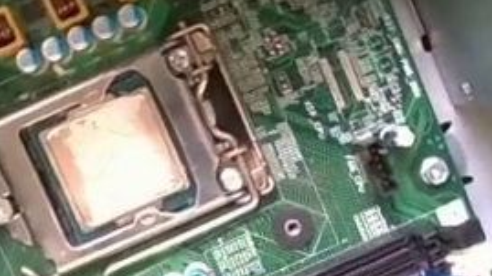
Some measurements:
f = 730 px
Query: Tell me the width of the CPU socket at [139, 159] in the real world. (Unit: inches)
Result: 2.0 inches
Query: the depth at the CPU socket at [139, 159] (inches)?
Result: 7.7 inches
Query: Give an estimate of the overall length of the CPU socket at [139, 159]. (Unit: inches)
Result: 2.8 inches
